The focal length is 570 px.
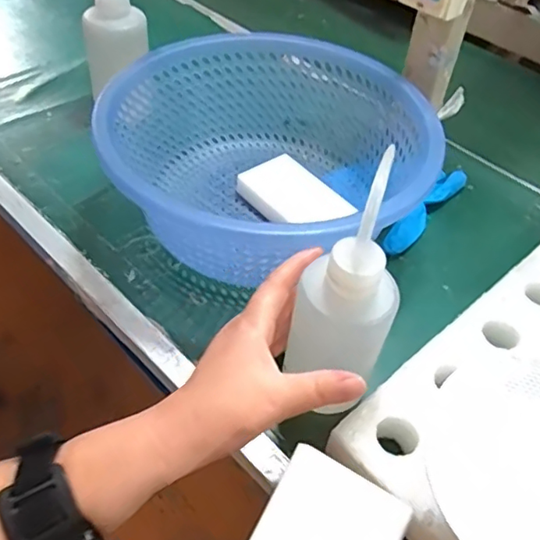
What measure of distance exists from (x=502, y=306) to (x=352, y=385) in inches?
6.81

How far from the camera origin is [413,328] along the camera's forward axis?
0.46 meters

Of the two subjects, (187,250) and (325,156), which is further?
(325,156)

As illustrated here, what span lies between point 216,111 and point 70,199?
168 mm

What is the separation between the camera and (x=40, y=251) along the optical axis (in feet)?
1.55

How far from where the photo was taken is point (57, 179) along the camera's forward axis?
0.54 meters

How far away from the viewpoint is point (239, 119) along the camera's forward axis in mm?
587

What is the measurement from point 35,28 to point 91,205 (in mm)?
361

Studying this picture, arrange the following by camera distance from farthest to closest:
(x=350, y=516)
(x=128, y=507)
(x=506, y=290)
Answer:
1. (x=506, y=290)
2. (x=128, y=507)
3. (x=350, y=516)

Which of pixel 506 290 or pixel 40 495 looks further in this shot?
pixel 506 290

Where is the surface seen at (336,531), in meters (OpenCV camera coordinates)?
(0.031, 0.123, 0.267)

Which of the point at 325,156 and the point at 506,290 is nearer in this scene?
the point at 506,290

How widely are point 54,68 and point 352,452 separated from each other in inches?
21.93

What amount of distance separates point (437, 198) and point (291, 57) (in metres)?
0.20

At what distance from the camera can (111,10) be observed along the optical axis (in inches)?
21.22

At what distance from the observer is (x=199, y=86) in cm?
54.7

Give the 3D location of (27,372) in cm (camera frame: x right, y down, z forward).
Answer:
(-50.3, 21.3, 117.3)

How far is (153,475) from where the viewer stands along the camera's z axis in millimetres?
304

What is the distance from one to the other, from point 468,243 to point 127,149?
0.32 m

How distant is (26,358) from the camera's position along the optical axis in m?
1.19

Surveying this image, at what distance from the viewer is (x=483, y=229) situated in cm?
53.9

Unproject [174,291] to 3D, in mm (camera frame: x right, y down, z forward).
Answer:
(-78, 17, 460)

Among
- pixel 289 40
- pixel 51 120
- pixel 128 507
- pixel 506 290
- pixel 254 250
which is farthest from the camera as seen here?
pixel 51 120
